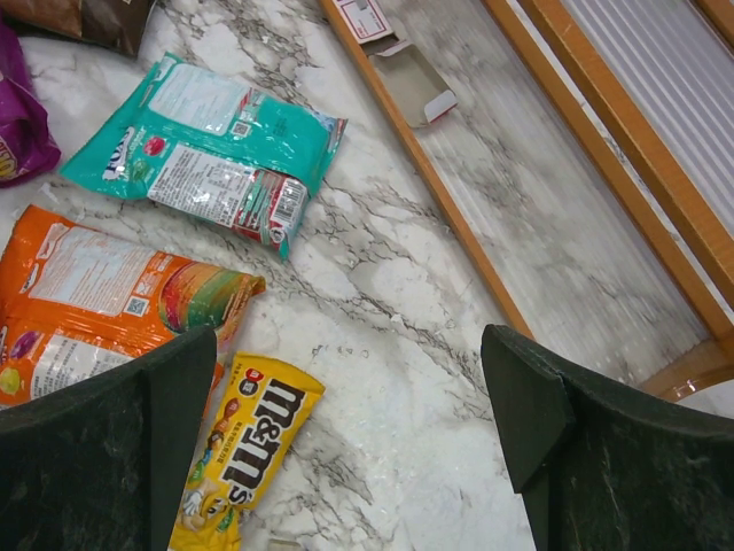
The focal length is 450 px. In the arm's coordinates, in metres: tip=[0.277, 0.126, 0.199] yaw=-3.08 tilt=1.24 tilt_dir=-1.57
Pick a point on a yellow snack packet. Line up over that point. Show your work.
Yellow snack packet: pixel (271, 396)
Spot straight below the gripper: (309, 390)
Error right in the picture ≈ -0.025 m
Error up in the picture ≈ -0.004 m
Picture right, in the arm's axes = (cos(yaw), sin(yaw)) = (cos(-3.08), sin(-3.08)) = (-0.998, -0.062)
Picture up, in the arm's axes = (-sin(yaw), cos(yaw)) = (0.062, -0.998)
Move = error right × picture right + error up × picture up = -0.025 × (-0.998, -0.062) + (-0.004) × (0.062, -0.998) = (0.025, 0.006) m
Target = tip + move = (0.277, 0.126) + (0.025, 0.006) = (0.302, 0.132) m
Length of the move = √(0.025² + 0.006²) = 0.026 m
Lined up already (within 0.02 m)? 0.026 ≥ 0.02, so no
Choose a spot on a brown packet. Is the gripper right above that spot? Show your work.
Brown packet: pixel (110, 23)
Spot straight below the gripper: (309, 390)
Error right in the picture ≈ -0.167 m
Error up in the picture ≈ 0.274 m
Picture right, in the arm's axes = (cos(yaw), sin(yaw)) = (cos(-3.08), sin(-3.08)) = (-0.998, -0.062)
Picture up, in the arm's axes = (-sin(yaw), cos(yaw)) = (0.062, -0.998)
Move = error right × picture right + error up × picture up = -0.167 × (-0.998, -0.062) + 0.274 × (0.062, -0.998) = (0.184, -0.263) m
Target = tip + move = (0.277, 0.126) + (0.184, -0.263) = (0.461, -0.137) m
Length of the move = √(0.184² + (-0.263)²) = 0.321 m
Lined up (within 0.02 m)? 0.321 ≥ 0.02, so no
